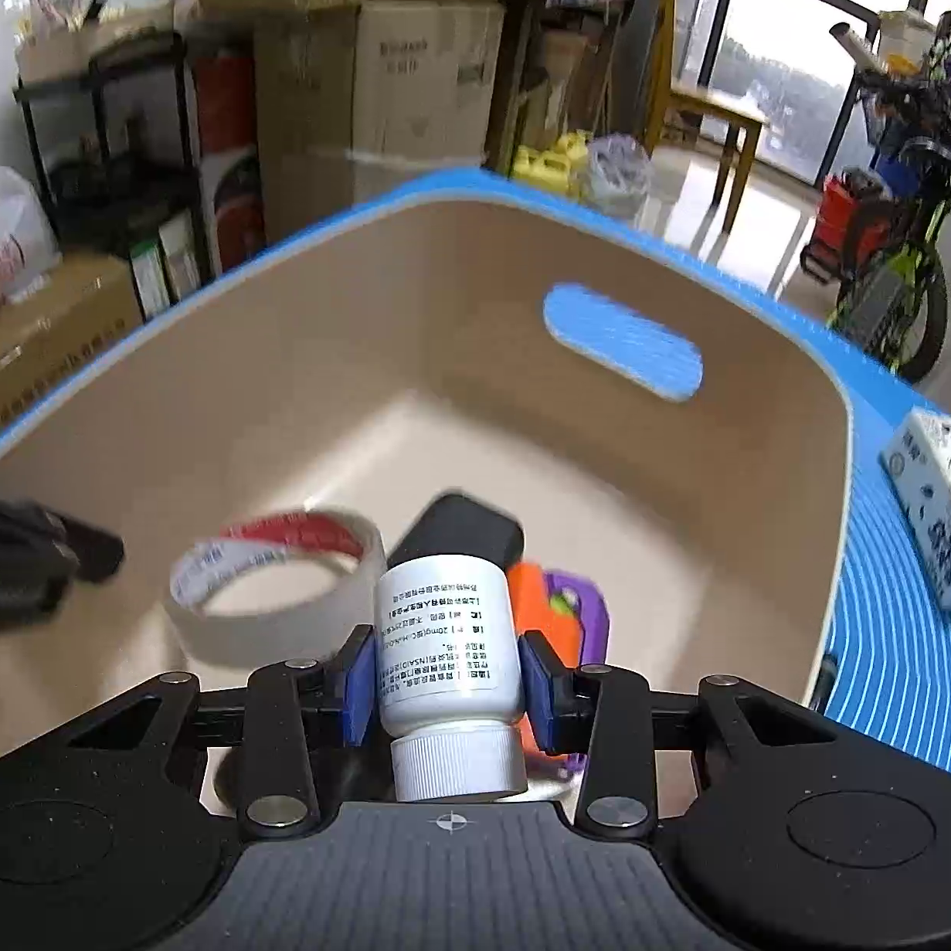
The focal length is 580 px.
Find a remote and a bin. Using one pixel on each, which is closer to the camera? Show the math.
Remote: pixel (463, 524), depth ≈ 25.0 cm
Bin: pixel (301, 338), depth ≈ 21.8 cm
Depths: 21.8 < 25.0
Closer: bin
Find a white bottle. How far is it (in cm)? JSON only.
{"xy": [445, 633], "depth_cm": 12.1}
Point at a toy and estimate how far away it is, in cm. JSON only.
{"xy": [554, 609], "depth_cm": 19.8}
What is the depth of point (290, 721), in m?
0.077
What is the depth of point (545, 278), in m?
0.249
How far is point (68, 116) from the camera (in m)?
0.744
